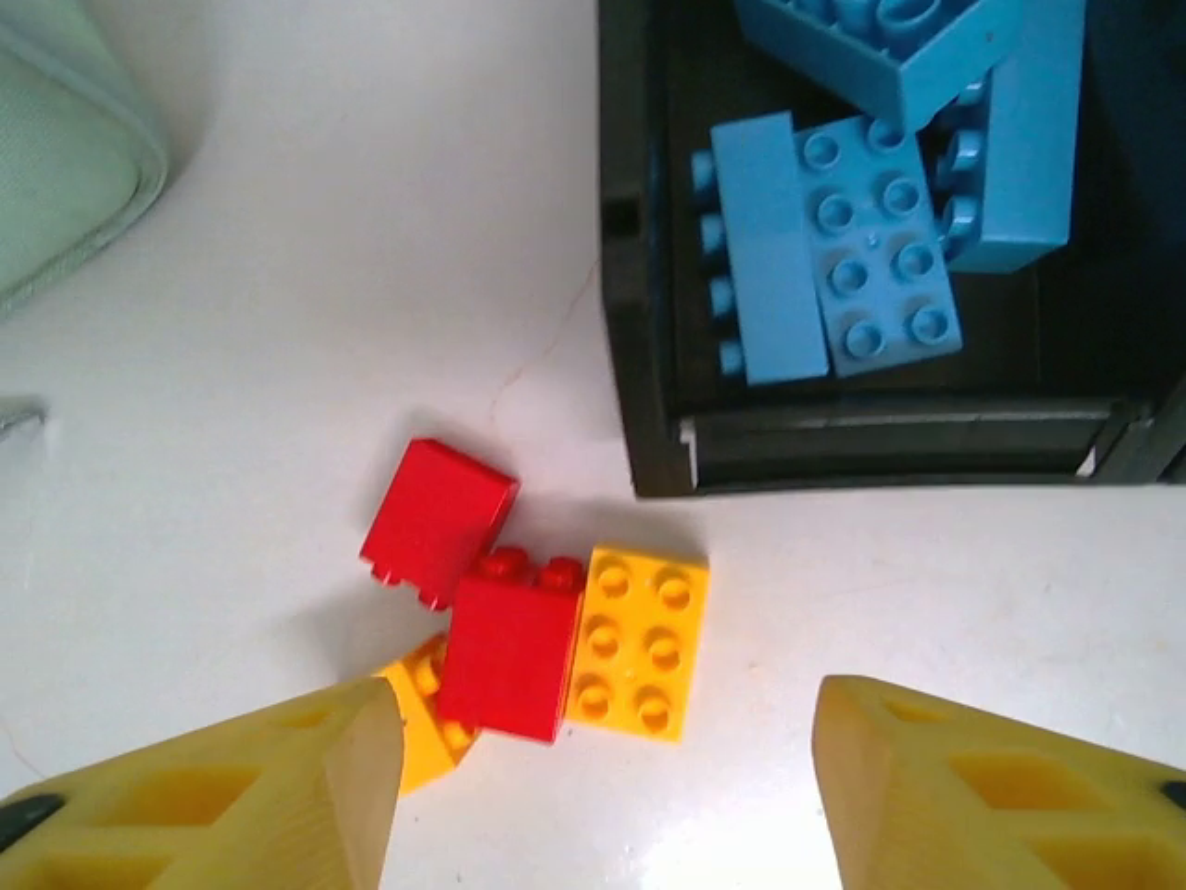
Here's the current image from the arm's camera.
[request] Compared with the red lego at (447, 505), which side is the long blue lego at (1007, 167) on in the image, left or right?
[reply] right
[request] If you use the yellow lego at (643, 601) as a reference, is the red lego at (447, 505) on the left or the right in the photo?
[reply] left
[request] Can you tell me if the red lego at (447, 505) is too wide for a gripper that opens to 6 centimetres? True or false?
[reply] false
[request] Which vertical direction in the frame gets the long blue lego at (1007, 167) over to the yellow lego at (643, 601)?
[reply] down
[request] With respect to the picture, does the long blue lego at (1007, 167) head down or up to reach the red lego at (447, 505)?
[reply] down
[request] Does the yellow lego at (643, 601) have a width larger than 5 centimetres? True or false?
[reply] false
